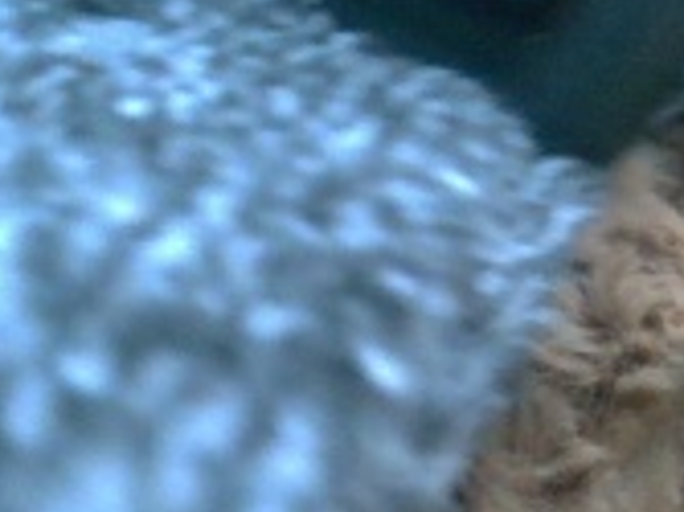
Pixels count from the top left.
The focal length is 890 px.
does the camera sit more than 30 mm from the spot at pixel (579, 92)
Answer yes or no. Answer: Yes.
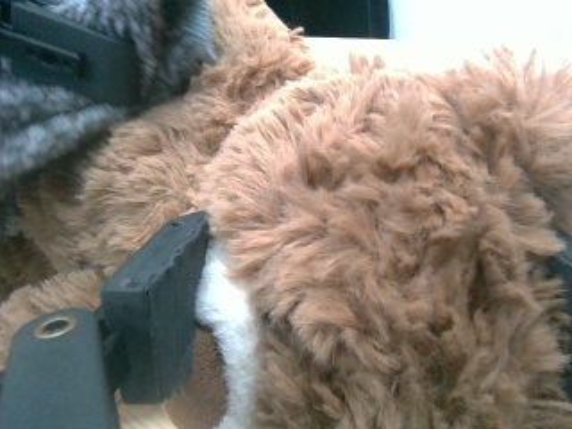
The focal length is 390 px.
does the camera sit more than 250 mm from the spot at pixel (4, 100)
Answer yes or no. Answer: No.
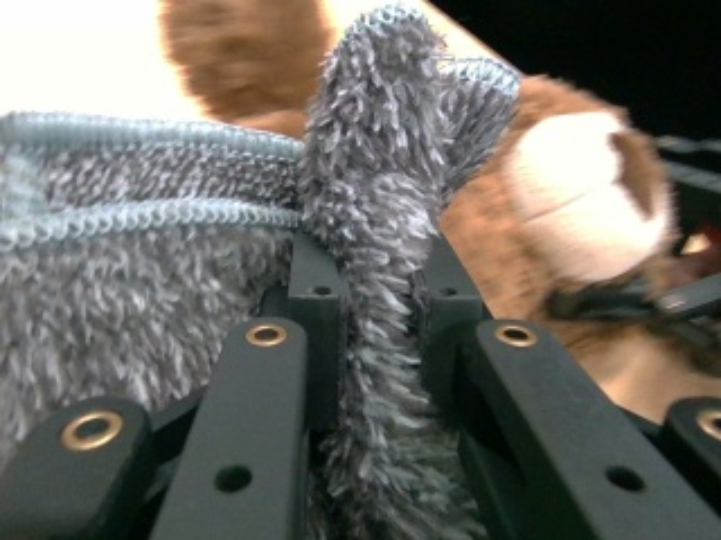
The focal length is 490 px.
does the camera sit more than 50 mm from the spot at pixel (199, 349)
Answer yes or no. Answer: Yes.
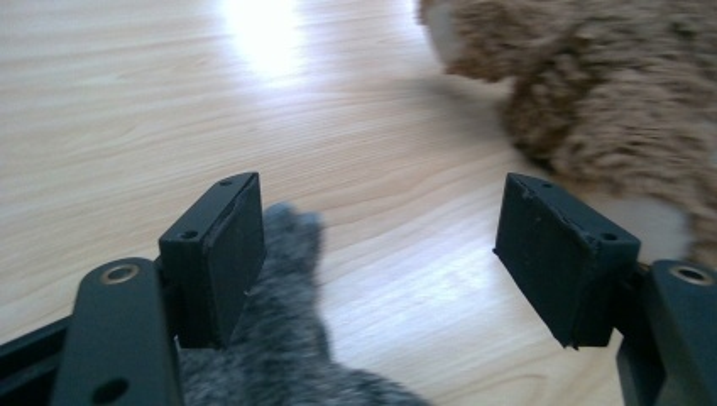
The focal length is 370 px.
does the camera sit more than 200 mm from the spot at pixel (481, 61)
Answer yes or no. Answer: Yes.
